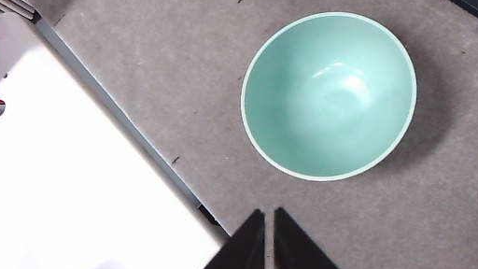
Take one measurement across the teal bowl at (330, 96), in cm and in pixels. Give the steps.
Real span ≈ 12.2 cm
Edges: (241, 97), (415, 97)
Apparent span = 415 - 241 = 174 px
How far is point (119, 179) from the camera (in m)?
0.385
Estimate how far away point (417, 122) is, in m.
0.316
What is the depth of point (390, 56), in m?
0.302
